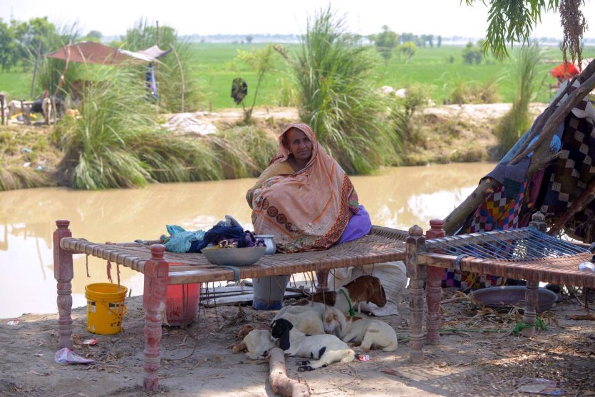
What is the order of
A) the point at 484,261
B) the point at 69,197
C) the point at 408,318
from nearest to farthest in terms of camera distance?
the point at 484,261 < the point at 408,318 < the point at 69,197

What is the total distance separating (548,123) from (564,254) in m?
1.22

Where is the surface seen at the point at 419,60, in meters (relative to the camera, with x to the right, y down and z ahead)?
(10.04, -11.33, 61.16)

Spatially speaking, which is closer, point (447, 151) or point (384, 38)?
point (447, 151)

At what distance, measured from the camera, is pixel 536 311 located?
4438mm

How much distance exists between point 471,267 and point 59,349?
2.09 meters

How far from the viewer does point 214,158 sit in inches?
453

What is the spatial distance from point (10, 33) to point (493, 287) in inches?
1248

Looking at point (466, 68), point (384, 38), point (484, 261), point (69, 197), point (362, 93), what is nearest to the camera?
point (484, 261)

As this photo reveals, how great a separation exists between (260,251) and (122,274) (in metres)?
3.00

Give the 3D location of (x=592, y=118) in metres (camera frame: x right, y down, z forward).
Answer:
(1.97, -0.53, 4.98)

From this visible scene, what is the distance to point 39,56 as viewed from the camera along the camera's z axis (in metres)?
13.8

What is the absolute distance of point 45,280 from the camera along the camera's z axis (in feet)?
20.5

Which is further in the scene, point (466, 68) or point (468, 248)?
point (466, 68)

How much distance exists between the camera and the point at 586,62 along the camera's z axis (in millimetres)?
12133

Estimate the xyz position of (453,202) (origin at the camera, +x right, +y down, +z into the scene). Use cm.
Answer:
(221, 6, 1052)

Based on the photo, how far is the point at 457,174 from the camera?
13.0m

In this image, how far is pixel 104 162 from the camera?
10672 mm

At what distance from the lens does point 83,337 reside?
13.3ft

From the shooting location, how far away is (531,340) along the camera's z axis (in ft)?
13.1

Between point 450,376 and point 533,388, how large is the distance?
0.38m

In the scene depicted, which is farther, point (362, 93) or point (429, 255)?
point (362, 93)

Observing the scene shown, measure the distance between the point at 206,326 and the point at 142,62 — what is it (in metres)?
9.11
